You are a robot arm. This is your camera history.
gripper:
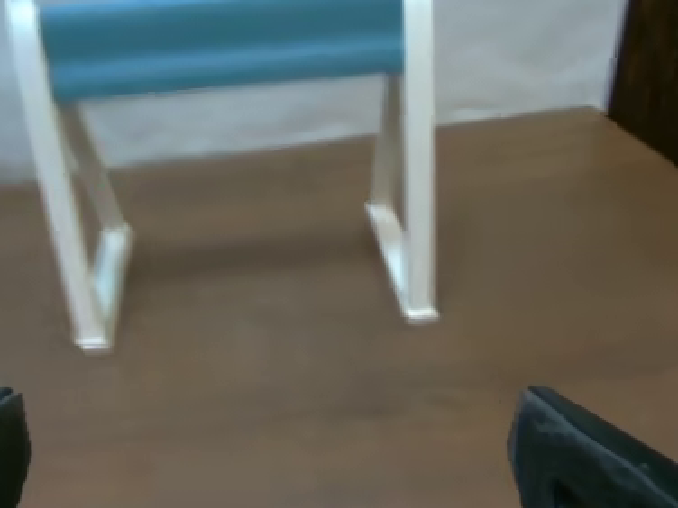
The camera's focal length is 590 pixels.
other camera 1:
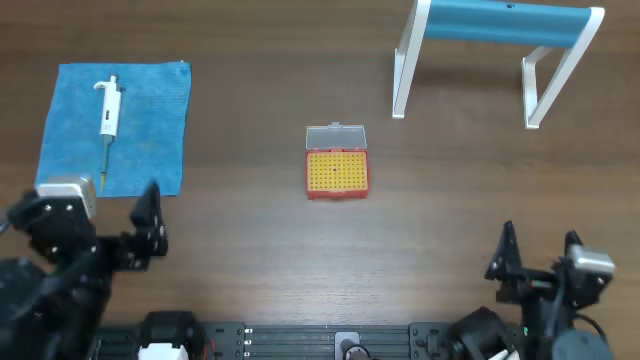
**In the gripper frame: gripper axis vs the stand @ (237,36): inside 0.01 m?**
no

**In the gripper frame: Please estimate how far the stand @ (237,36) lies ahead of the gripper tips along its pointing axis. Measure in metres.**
0.349 m more.

